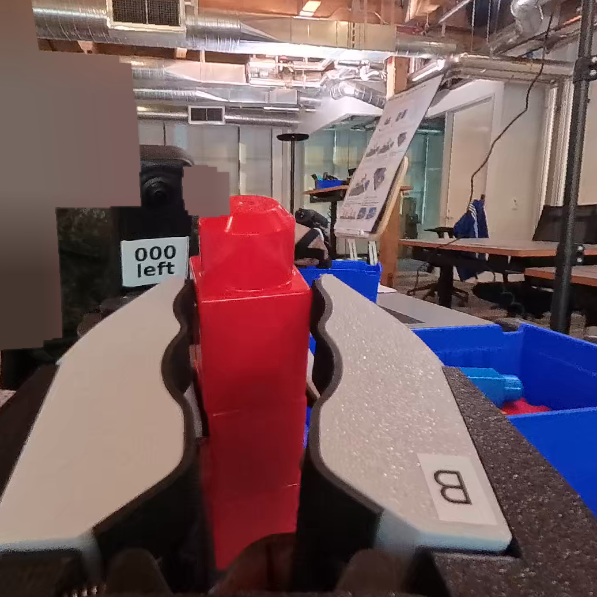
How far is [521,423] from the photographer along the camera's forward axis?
0.945 feet

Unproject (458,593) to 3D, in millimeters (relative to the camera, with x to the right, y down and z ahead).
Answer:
(19, 37, 58)

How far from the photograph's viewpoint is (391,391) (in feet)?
0.291

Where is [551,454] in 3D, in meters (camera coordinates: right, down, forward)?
(0.156, 0.099, 0.303)

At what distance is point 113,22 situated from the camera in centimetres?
407.2

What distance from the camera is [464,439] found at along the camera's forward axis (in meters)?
0.080

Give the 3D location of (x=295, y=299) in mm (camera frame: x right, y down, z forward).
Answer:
(-2, 1, 126)

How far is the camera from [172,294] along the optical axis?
11.3cm

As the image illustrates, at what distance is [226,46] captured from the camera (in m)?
4.669

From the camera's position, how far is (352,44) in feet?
16.124

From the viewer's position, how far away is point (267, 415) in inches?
5.54

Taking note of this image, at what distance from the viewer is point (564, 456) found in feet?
1.005
